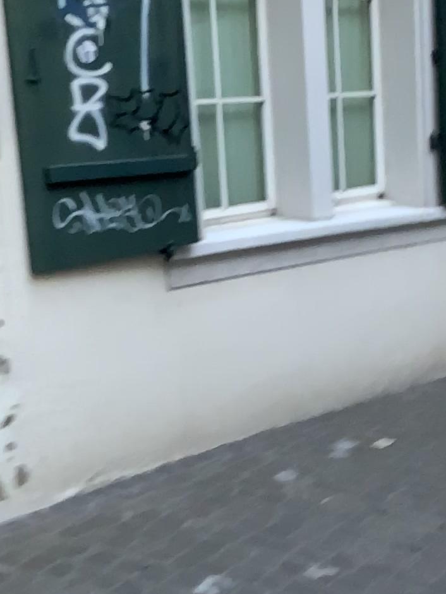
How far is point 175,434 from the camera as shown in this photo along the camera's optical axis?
13.8 feet

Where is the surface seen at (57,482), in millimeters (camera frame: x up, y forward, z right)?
(-683, 3785, -613)

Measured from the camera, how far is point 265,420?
14.9 ft

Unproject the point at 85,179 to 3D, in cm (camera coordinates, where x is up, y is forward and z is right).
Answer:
(44, 372, -51)

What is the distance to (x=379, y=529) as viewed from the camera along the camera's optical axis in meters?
3.42

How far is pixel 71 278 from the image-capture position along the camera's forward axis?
148 inches

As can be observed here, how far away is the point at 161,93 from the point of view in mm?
3889

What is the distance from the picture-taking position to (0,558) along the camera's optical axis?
3250mm

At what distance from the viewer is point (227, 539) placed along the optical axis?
11.0ft

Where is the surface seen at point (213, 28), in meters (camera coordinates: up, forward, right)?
(1.25, 4.62, -0.04)

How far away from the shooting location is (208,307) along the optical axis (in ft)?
14.0

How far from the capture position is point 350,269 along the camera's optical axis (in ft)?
16.1

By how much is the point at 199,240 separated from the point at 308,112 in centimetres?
89
